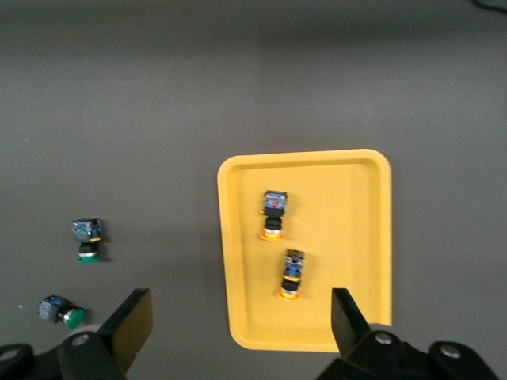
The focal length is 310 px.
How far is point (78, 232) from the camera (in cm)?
55.0
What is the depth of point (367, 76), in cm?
47.0
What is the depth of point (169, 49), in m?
0.508
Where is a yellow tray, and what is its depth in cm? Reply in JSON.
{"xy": [337, 218], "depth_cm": 50.7}
